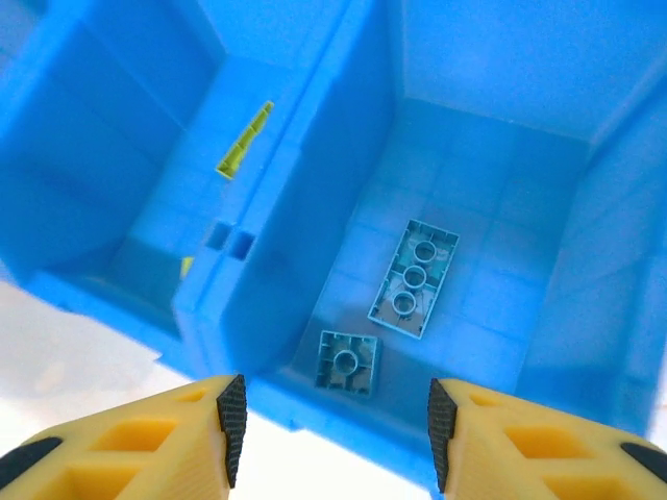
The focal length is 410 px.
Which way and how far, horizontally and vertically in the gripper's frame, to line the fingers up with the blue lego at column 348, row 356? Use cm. 0.7 cm to the right; 8.9 cm down.
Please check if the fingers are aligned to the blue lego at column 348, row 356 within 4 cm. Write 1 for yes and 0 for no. 0
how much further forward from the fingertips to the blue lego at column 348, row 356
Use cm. 11.5 cm.
